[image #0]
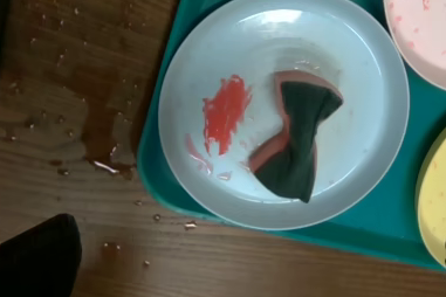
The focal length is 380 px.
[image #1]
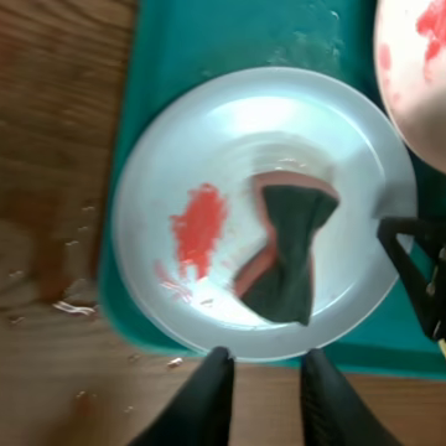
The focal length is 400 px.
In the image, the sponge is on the right.
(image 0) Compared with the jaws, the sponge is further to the right in the image.
